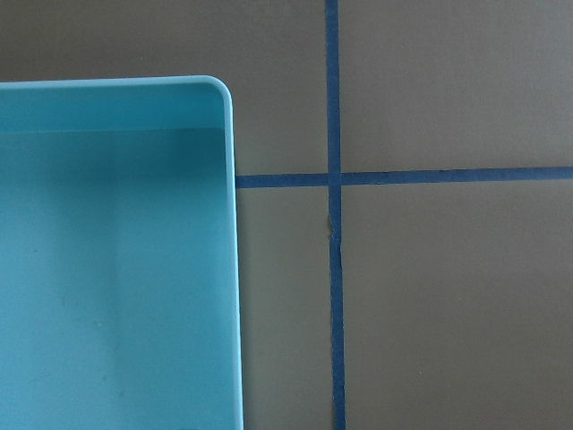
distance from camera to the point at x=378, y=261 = 33.8 centimetres
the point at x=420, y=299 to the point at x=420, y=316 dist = 1.4 centimetres
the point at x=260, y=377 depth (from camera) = 33.8 centimetres
